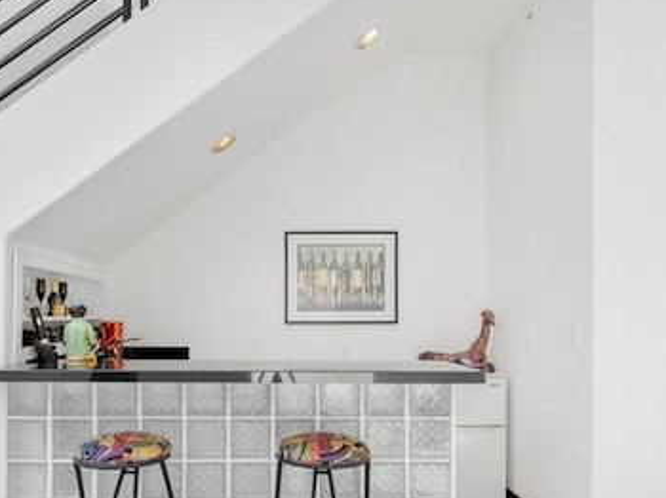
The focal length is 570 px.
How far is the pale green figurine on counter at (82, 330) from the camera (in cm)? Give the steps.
Endpoints: (80, 304), (80, 364)
Actual size ≈ 27.8 cm
Size in the image = 364 - 304 = 60 px
Depth = focal length × actual size / size in the image = 570 × 27.8 / 60 = 264.1 cm
